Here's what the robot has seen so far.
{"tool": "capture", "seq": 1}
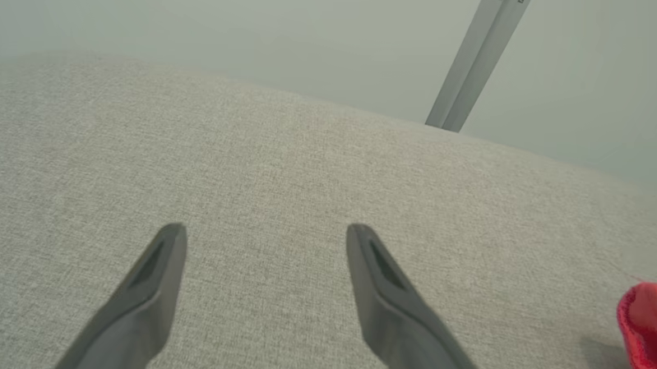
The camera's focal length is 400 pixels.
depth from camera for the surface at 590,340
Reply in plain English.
About 23.2 cm from the camera.
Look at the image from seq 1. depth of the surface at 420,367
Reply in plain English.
It's roughly 7.0 cm from the lens.
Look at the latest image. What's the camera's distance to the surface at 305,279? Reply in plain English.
It's roughly 21.2 cm from the lens.
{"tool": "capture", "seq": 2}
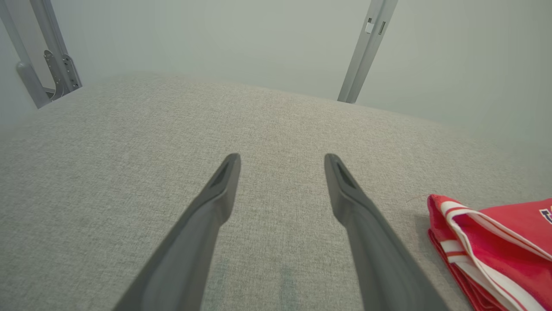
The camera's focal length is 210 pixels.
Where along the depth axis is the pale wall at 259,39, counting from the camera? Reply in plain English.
Roughly 63.8 cm.
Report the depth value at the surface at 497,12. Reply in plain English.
Roughly 54.7 cm from the viewpoint.
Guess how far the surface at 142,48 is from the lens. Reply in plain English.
I'd say 68.6 cm.
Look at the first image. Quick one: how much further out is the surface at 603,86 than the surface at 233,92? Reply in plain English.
Just about 34.3 cm.
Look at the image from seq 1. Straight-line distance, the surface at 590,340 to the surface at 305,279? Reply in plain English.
About 15.7 cm.
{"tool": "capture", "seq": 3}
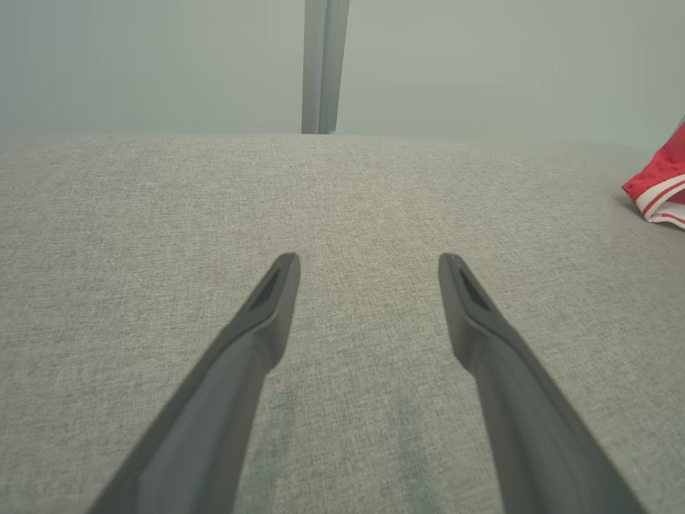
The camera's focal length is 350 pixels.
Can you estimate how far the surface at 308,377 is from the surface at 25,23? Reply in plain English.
Around 64.1 cm, point to point.
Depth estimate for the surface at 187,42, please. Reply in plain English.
Roughly 51.6 cm from the viewpoint.
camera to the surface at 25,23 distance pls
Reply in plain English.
It's about 45.5 cm away.
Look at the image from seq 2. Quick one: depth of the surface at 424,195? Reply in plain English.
It's about 22.9 cm away.
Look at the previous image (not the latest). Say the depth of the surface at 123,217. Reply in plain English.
Approximately 16.5 cm.
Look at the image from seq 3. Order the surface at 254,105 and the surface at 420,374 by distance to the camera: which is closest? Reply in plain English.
The closer one is the surface at 420,374.
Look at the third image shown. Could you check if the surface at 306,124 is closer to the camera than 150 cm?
Yes.
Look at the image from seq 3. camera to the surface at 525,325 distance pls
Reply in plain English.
Estimated at 17.6 cm.
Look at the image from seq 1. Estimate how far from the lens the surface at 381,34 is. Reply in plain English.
I'd estimate 68.7 cm.
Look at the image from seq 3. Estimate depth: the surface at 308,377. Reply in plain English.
14.5 cm from the camera.
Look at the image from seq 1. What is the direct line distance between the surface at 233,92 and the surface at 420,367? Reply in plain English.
About 36.0 cm, straight-line.
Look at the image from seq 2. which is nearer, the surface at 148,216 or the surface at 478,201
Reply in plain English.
The surface at 148,216 is nearer.
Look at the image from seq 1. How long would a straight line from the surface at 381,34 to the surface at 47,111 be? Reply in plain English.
approx 53.8 cm
